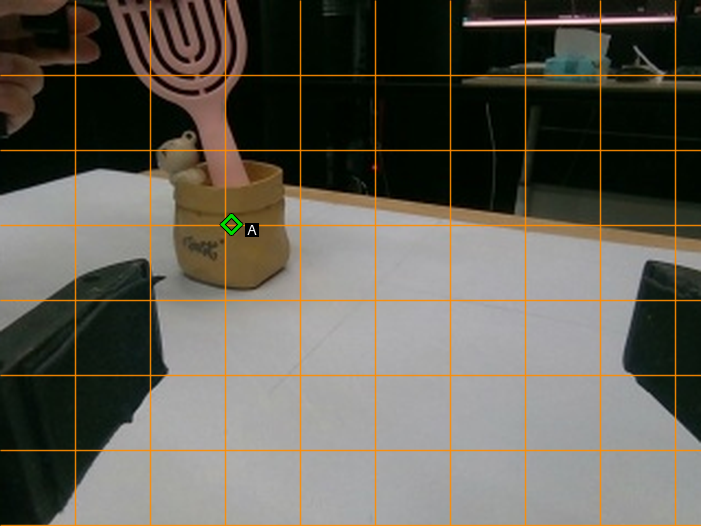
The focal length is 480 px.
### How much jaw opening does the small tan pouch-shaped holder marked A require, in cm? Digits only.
7.9

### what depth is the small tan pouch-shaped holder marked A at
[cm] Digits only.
31.8

